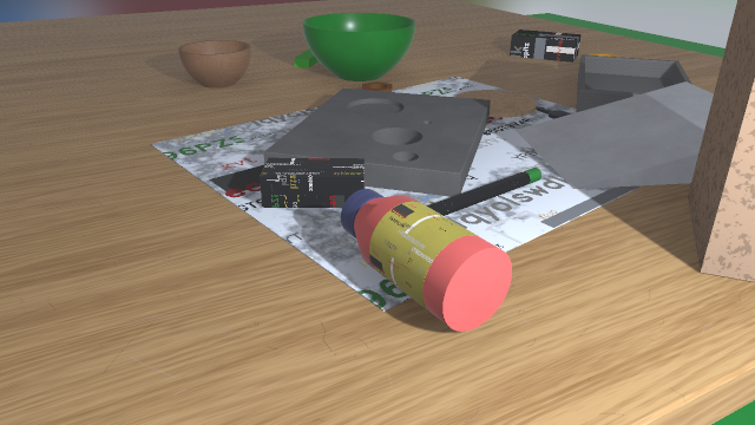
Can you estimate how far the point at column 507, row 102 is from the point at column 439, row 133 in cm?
17 centimetres.
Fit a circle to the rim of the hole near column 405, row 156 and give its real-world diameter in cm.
2 centimetres.
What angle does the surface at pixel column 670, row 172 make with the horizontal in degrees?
90 degrees.
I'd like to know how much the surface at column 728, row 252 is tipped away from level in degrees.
90 degrees.
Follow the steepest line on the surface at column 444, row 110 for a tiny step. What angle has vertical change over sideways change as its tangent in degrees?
0 degrees.
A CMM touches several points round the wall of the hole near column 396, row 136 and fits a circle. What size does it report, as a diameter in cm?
4 centimetres.
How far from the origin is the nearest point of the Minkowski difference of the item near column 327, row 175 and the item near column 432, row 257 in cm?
4 centimetres.
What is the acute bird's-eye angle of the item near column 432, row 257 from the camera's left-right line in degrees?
55 degrees.
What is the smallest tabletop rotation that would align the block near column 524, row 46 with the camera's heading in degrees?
66 degrees.
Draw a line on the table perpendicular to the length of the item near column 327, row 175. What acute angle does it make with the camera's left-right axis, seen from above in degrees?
90 degrees.
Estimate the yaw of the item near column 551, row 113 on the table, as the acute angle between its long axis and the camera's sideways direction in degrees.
55 degrees.
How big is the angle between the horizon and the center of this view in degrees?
27 degrees.
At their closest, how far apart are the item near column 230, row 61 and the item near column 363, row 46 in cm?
6 centimetres.
